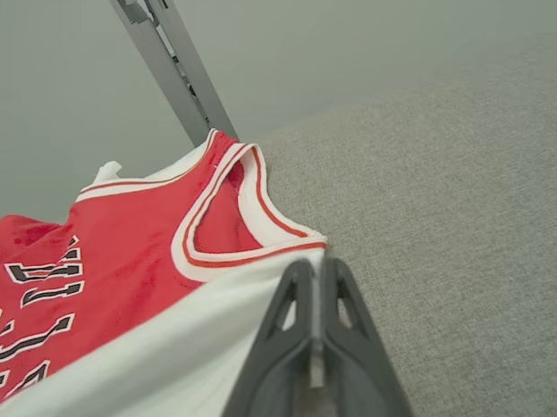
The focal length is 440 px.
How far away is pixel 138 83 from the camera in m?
0.68

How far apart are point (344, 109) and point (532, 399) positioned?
30.0 cm

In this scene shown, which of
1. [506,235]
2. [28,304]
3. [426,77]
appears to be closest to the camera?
[506,235]

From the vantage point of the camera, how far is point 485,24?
671mm

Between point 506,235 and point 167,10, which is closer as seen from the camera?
point 506,235

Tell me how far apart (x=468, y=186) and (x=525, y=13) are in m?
0.58

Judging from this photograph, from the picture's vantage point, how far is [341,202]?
267 mm

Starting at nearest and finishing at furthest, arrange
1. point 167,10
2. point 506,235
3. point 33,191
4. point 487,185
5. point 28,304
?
point 506,235, point 487,185, point 28,304, point 167,10, point 33,191

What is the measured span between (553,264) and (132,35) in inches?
24.49

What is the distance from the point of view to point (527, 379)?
0.483 ft

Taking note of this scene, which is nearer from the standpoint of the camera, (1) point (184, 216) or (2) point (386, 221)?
(2) point (386, 221)

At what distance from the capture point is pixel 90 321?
24.6 centimetres

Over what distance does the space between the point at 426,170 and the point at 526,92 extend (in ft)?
0.35

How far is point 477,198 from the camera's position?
0.748ft

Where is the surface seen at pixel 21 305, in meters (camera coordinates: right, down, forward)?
(-0.168, 0.064, 0.292)

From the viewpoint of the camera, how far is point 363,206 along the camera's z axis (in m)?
0.26

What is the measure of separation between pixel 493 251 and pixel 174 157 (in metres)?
0.62

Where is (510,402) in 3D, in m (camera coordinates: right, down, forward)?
(0.080, 0.067, 0.144)

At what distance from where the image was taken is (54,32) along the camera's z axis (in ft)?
2.07

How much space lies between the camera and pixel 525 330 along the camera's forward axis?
16.1 cm

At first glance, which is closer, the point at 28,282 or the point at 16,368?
the point at 16,368

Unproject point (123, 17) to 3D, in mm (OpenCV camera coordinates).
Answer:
(-210, -262, 629)
